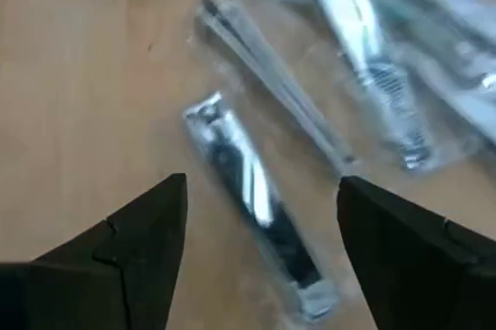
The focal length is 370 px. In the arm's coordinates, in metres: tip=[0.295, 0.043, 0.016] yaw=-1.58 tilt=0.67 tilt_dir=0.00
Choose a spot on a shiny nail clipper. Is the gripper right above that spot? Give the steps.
Shiny nail clipper: pixel (257, 204)
Going straight down, the gripper lands at: (257, 191)
Gap right in the image ≈ 0.000 m
Gap up in the image ≈ -0.004 m
Image right, in the arm's axes = (cos(yaw), sin(yaw)) = (cos(-1.58), sin(-1.58)) = (-0.009, -1.000)
Image up, in the arm's axes = (-sin(yaw), cos(yaw)) = (1.000, -0.009)
Move = gap right × image right + gap up × image up = 0.000 × (-0.009, -1.000) + (-0.004) × (1.000, -0.009) = (-0.004, 0.000) m
New position = tip + move = (0.295, 0.043) + (-0.004, 0.000) = (0.291, 0.043) m
Distance to move = √((-0.004)² + 0.000²) = 0.004 m
Lined up (within 0.02 m)? 0.004 < 0.02, so yes
